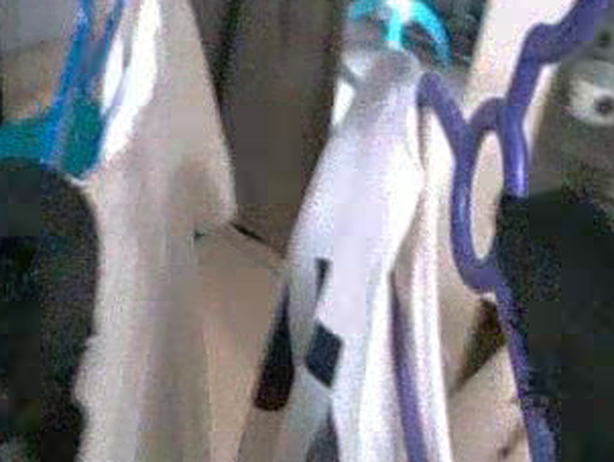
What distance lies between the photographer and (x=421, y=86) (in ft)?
0.827

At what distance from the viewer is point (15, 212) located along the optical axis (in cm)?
8.6

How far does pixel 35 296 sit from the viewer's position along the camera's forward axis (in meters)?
0.079

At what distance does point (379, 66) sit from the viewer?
0.279 metres
